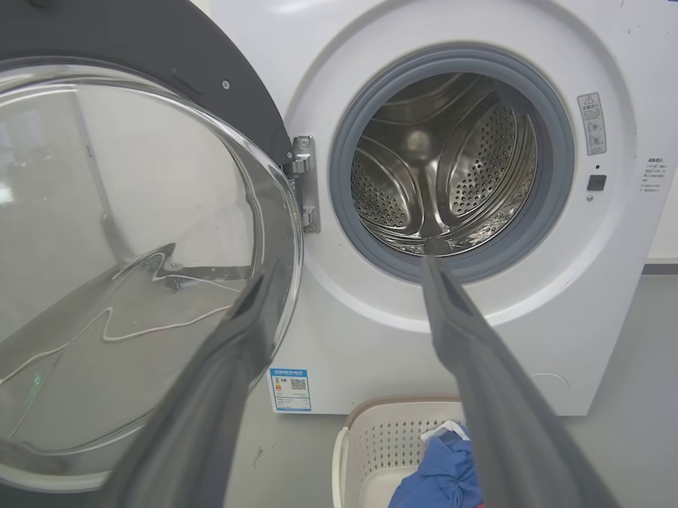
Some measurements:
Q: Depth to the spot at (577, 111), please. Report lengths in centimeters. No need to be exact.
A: about 42cm
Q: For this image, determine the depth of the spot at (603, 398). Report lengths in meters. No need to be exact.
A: about 0.69m
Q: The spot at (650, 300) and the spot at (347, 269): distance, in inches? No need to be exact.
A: about 41in
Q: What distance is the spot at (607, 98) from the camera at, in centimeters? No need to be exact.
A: about 40cm
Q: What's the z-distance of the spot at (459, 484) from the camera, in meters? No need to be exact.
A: about 0.46m
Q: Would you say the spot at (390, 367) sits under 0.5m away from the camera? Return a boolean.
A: false
